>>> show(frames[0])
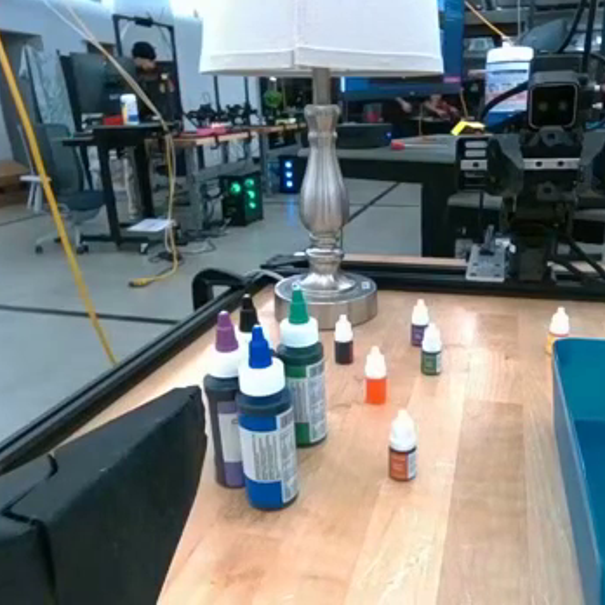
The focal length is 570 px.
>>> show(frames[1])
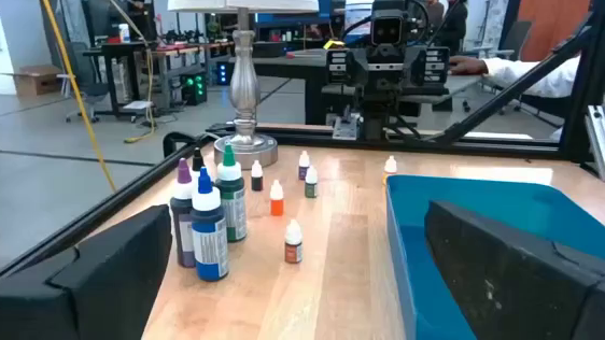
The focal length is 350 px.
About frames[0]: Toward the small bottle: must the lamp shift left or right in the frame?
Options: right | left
right
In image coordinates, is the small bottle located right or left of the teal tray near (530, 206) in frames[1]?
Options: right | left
left
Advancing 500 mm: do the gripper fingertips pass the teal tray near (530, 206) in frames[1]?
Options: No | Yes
Yes
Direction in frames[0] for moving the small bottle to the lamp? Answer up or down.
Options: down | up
up
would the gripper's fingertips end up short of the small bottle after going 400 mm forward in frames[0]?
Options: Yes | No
No
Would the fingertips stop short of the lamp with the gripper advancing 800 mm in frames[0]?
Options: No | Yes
No
